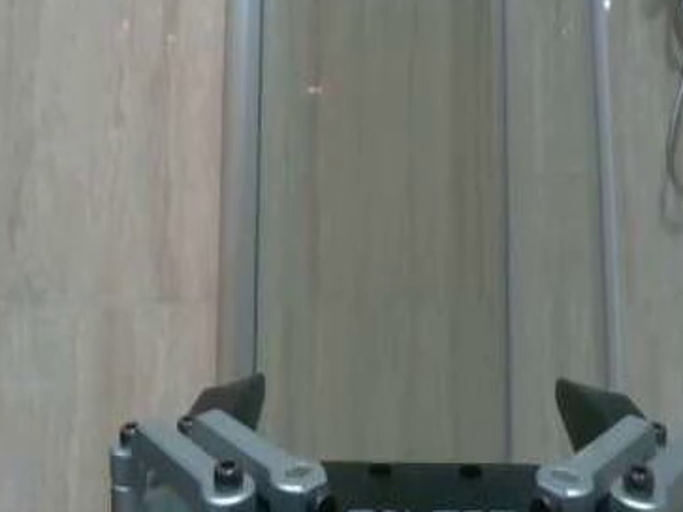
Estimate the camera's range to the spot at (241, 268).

0.565 m.

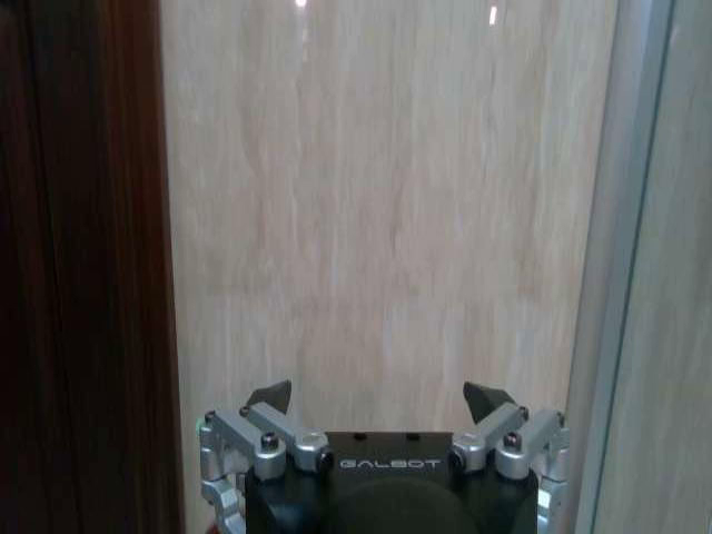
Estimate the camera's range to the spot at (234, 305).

0.408 m.

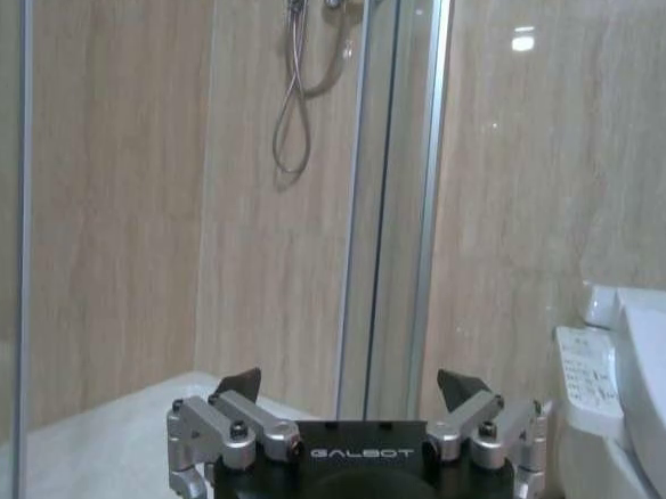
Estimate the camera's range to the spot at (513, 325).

0.816 m.

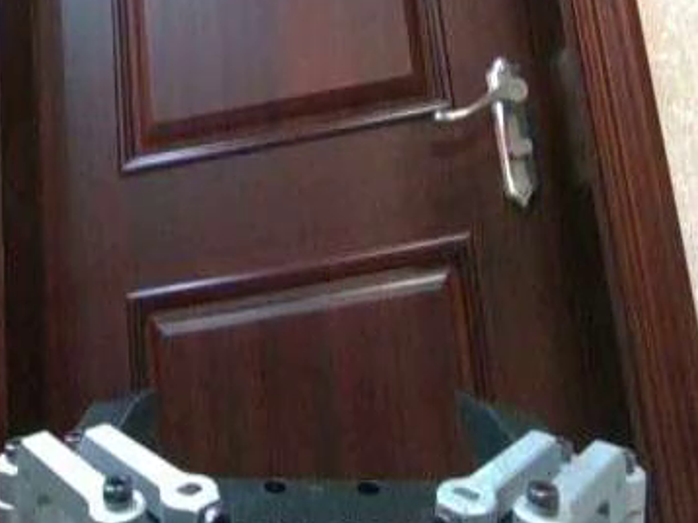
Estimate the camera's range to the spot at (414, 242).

0.828 m.

